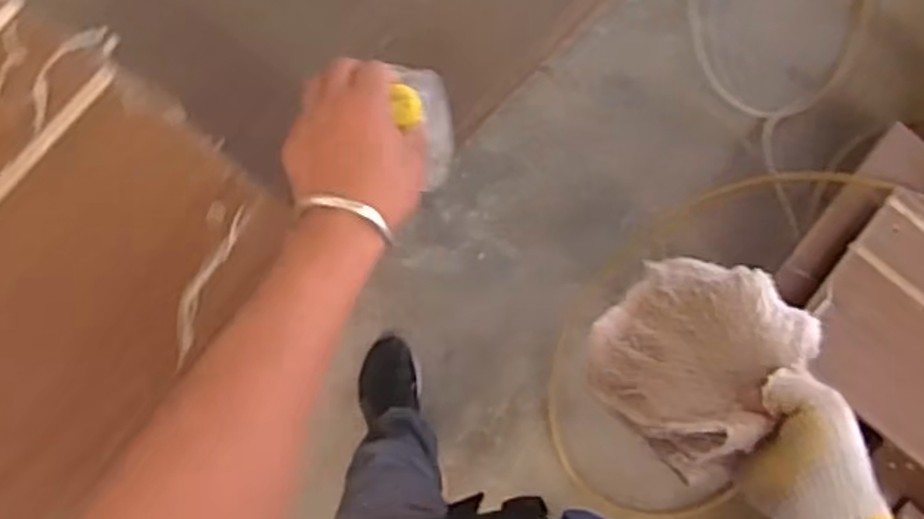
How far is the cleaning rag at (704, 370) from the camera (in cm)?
66.3
